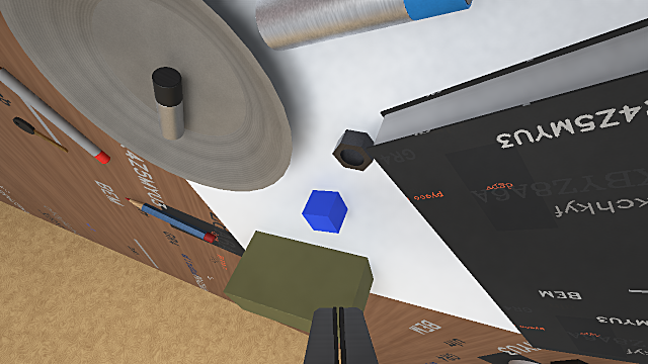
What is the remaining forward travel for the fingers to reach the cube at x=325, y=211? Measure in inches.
approx. 4.2 in
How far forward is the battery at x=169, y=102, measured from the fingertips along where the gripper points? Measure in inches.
approx. 4.6 in
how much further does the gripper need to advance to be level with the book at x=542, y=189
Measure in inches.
approx. 1.6 in
